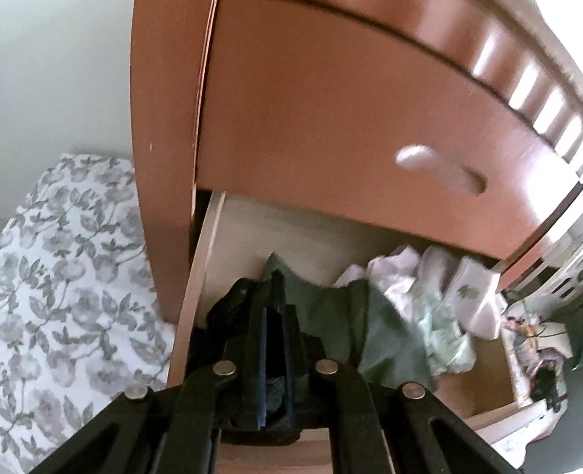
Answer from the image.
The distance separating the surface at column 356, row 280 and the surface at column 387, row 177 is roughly 12 cm.
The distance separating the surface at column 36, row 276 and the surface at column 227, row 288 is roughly 40 cm.
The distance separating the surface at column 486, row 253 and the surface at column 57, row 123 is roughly 91 cm.
